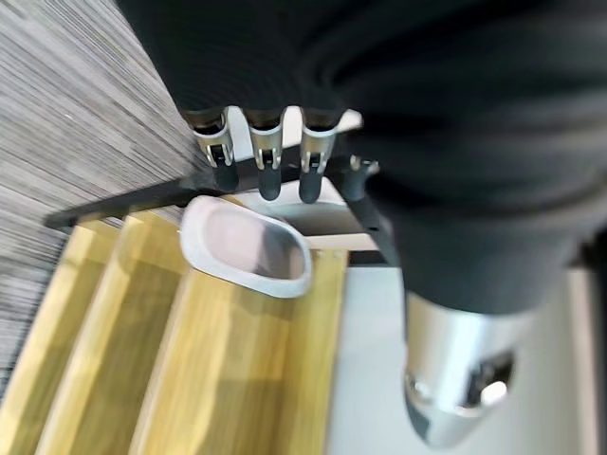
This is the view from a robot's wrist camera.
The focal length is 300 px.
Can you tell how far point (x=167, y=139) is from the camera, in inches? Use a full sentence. From the viewpoint of this photo, point (x=167, y=139) is 30.8 inches away.
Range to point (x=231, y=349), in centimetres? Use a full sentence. From where the picture was taken, point (x=231, y=349) is about 38.0 centimetres away.
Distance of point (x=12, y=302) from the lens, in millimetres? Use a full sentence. Along the camera's viewing axis, point (x=12, y=302) is 515 millimetres out.
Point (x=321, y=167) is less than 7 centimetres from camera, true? No
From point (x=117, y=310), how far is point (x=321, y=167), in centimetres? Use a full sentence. The actual distance between point (x=117, y=310) and point (x=321, y=167) is close to 40.5 centimetres.
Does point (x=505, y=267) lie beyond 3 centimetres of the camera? Yes
